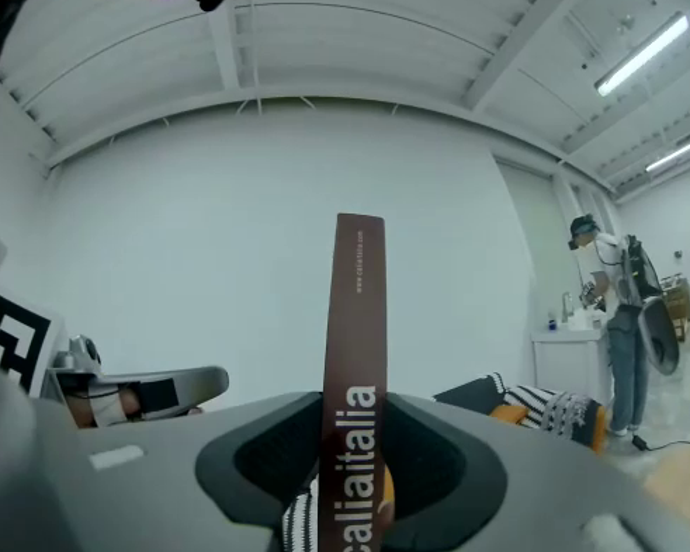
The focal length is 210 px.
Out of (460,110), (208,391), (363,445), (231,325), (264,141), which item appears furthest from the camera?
(460,110)

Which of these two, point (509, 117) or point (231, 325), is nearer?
point (231, 325)

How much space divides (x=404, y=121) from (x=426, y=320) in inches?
61.77

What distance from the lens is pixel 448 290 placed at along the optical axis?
3.857ft

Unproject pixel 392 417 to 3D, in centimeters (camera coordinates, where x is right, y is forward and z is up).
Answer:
(2.3, 8.8, -6.8)

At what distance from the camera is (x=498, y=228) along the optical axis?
1.392m

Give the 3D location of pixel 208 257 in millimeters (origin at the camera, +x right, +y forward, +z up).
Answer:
(-700, 997, 100)

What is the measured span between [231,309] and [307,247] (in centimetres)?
48.7

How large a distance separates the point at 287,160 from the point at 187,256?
0.801 meters

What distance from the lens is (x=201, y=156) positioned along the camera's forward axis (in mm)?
1145

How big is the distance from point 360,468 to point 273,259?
1.052m

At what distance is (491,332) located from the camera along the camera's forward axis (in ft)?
3.789

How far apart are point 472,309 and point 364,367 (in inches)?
52.22

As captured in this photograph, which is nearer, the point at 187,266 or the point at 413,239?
the point at 187,266

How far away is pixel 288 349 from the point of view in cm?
95.1

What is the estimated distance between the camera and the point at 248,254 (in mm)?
1036

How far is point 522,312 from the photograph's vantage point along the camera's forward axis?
4.079ft

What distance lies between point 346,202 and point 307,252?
1.244 feet

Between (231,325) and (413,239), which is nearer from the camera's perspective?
(231,325)

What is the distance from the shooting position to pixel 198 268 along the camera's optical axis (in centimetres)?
97.4

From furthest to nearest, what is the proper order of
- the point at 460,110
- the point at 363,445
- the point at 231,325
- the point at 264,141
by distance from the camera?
the point at 460,110 > the point at 264,141 > the point at 231,325 > the point at 363,445

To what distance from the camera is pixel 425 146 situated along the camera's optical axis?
4.807ft

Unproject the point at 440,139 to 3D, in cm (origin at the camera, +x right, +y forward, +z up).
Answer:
(78.5, 153.1, 114.8)
